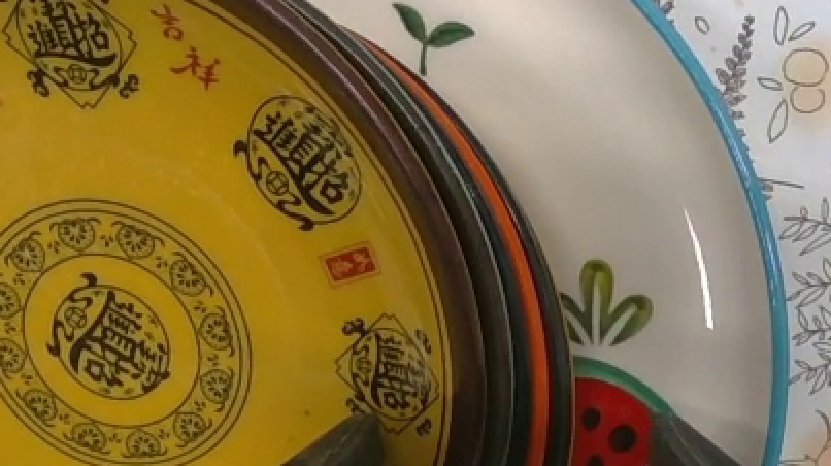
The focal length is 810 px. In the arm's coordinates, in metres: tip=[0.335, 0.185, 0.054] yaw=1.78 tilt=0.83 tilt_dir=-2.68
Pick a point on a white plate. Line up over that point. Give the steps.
White plate: at (605, 124)
Going straight down, the gripper lands at: (512, 434)
Offset right in the image ≈ 0.014 m
Offset up in the image ≈ 0.058 m
Image right, in the arm's axes = (cos(yaw), sin(yaw)) = (cos(1.78), sin(1.78)) = (-0.208, 0.978)
Image up, in the arm's axes = (-sin(yaw), cos(yaw)) = (-0.978, -0.208)
Move = offset right * image right + offset up * image up = 0.014 * (-0.208, 0.978) + 0.058 * (-0.978, -0.208) = (-0.060, 0.002) m
Target = tip + move = (0.335, 0.185) + (-0.060, 0.002) = (0.275, 0.187) m
Length of the move = sqrt((-0.060)^2 + 0.002^2) = 0.060 m
Lined up to begin with (within 0.02 m)? 0.060 >= 0.02, so no
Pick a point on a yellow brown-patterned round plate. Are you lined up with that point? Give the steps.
Yellow brown-patterned round plate: at (159, 248)
Going straight down, the gripper lands at: (512, 434)
Offset right in the image ≈ -0.063 m
Offset up in the image ≈ 0.034 m
Image right, in the arm's axes = (cos(yaw), sin(yaw)) = (cos(1.78), sin(1.78)) = (-0.208, 0.978)
Image up, in the arm's axes = (-sin(yaw), cos(yaw)) = (-0.978, -0.208)
Move = offset right * image right + offset up * image up = -0.063 * (-0.208, 0.978) + 0.034 * (-0.978, -0.208) = (-0.020, -0.069) m
Target = tip + move = (0.335, 0.185) + (-0.020, -0.069) = (0.315, 0.116) m
Length of the move = sqrt((-0.020)^2 + (-0.069)^2) = 0.072 m
Lined up (within 0.02 m)? 0.072 >= 0.02, so no
